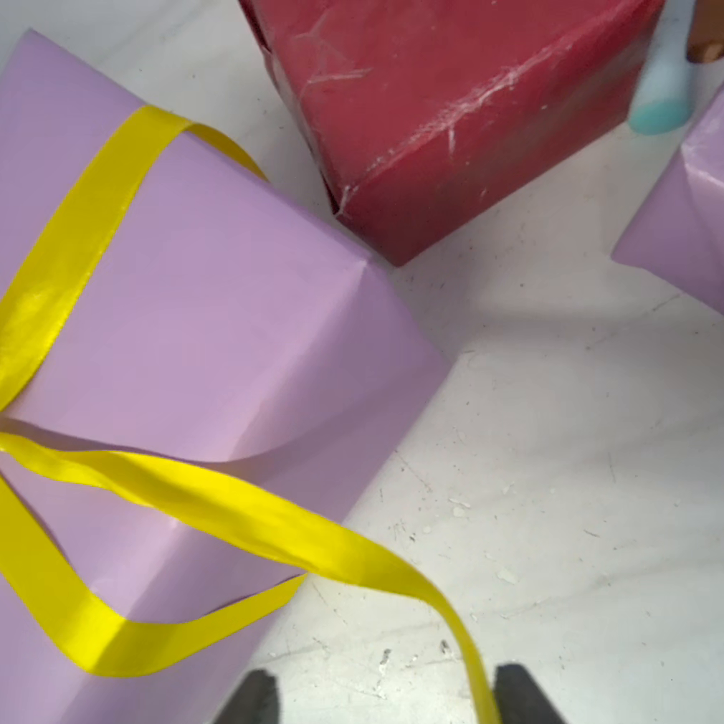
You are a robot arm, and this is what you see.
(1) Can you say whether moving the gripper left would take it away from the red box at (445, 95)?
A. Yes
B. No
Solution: A. Yes
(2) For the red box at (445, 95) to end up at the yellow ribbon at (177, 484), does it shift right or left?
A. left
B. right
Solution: A. left
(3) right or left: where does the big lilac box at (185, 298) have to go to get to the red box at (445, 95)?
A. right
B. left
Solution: A. right
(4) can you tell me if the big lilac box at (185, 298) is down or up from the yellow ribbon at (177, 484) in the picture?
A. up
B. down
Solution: A. up
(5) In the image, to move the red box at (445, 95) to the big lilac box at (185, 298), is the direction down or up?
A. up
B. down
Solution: B. down
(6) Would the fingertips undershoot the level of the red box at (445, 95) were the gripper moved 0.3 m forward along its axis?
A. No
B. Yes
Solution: A. No
